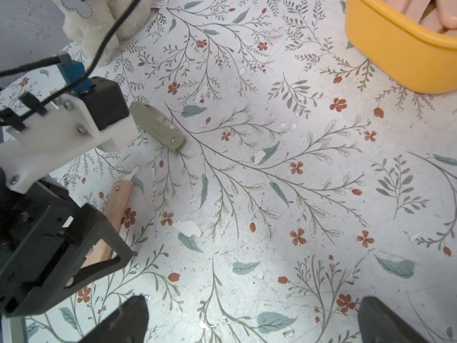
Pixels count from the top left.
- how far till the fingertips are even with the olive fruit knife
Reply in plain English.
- 8.0 inches ahead.
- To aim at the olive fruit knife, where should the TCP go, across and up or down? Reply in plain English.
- I'd say 4.6 inches left and 0.9 inches up.
